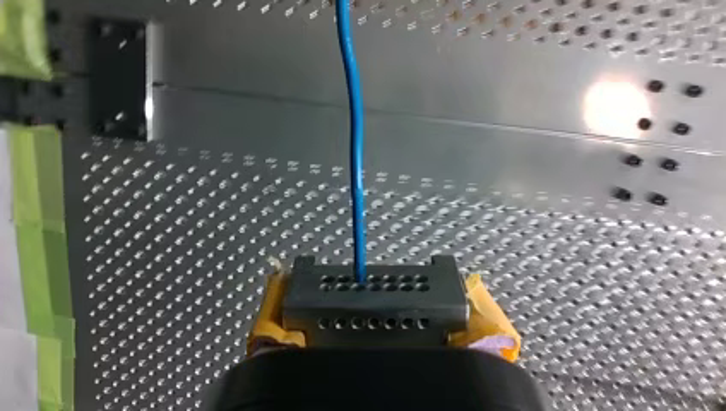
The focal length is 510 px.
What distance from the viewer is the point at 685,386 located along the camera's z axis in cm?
49.2

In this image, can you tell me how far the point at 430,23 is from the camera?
41.2cm

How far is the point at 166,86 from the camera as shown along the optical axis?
1.468 feet

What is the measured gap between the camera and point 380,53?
0.423 meters

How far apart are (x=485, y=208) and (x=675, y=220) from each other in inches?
6.32

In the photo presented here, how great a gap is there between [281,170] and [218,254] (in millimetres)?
105

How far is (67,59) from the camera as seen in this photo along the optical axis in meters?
0.446

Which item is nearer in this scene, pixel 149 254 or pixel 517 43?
pixel 517 43

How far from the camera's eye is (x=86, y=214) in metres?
0.490

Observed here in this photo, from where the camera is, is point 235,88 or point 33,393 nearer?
point 235,88

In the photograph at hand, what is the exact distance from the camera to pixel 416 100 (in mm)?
432

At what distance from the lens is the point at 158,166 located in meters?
0.469

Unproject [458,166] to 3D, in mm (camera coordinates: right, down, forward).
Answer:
(80, -46, 446)

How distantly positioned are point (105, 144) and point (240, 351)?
0.771 feet

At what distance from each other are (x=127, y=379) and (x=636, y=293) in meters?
0.511

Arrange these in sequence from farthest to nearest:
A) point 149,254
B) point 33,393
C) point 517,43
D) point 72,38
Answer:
point 33,393, point 149,254, point 72,38, point 517,43

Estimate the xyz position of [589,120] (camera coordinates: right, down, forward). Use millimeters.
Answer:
(184, -81, 425)
